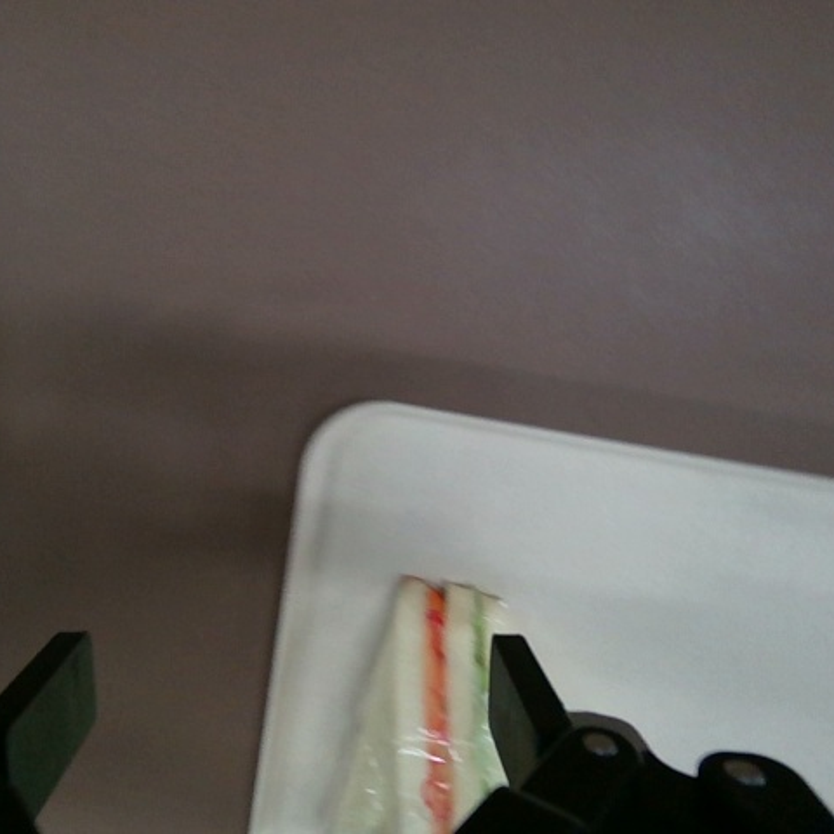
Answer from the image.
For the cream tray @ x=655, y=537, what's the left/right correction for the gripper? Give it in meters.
right by 0.14

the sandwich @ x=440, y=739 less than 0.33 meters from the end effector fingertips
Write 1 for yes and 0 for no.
1

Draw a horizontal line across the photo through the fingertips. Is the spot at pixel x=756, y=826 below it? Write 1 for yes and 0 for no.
1

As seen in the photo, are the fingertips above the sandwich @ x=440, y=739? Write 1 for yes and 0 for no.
1

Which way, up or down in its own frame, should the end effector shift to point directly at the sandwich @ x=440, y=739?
down

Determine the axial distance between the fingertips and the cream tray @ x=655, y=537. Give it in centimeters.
12

